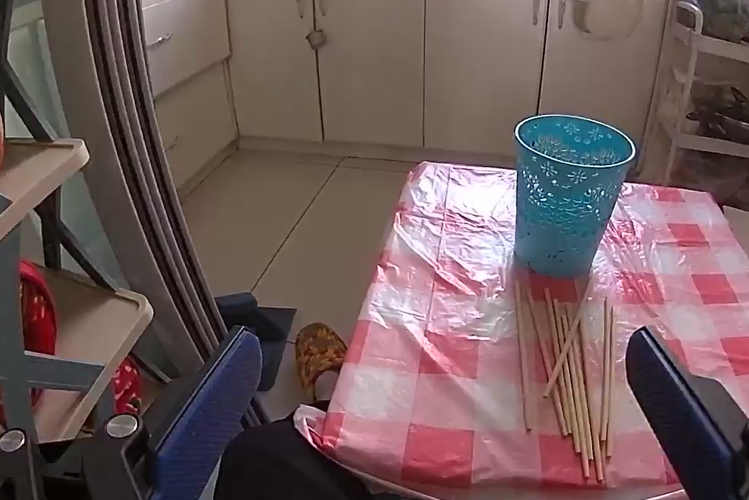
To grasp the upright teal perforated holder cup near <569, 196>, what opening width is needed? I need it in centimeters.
11.4 centimeters

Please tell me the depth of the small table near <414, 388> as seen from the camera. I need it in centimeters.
38.5 centimeters

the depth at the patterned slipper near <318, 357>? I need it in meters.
0.809 meters

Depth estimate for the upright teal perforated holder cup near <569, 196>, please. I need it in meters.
0.452 meters

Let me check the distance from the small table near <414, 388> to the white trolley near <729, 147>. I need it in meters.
1.160 meters

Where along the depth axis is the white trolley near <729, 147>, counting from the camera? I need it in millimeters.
1104 millimeters

